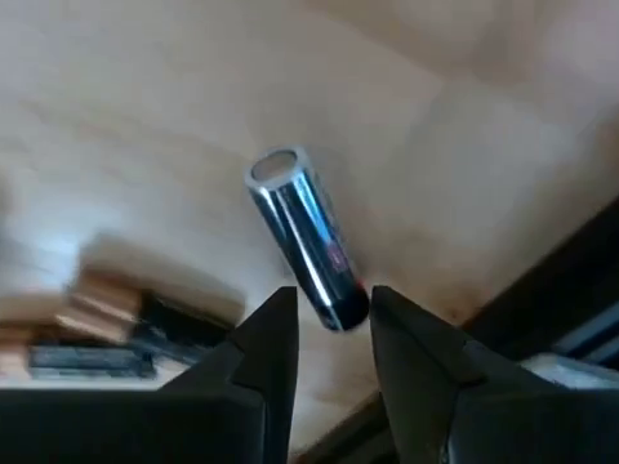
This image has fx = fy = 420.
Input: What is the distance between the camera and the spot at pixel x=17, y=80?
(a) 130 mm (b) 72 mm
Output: (b)
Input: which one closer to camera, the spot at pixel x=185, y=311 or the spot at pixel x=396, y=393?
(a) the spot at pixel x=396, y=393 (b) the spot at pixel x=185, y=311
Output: (a)
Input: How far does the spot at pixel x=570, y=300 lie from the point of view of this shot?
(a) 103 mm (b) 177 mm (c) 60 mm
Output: (a)
